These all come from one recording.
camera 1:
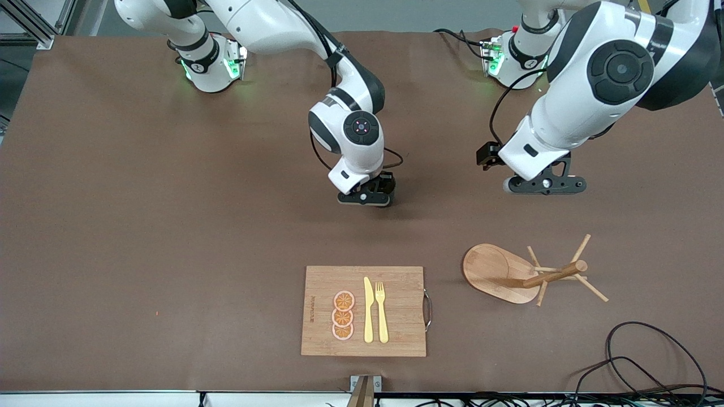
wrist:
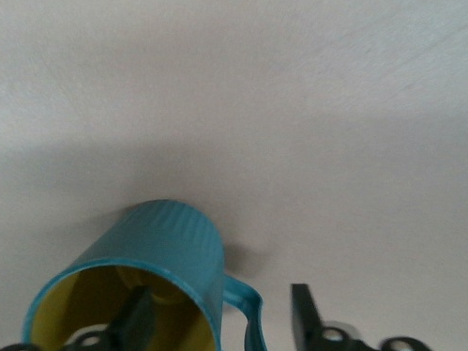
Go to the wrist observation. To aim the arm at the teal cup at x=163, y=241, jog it 29 mm to the left and 22 mm up.
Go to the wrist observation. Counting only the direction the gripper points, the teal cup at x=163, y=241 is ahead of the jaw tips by 16 mm.
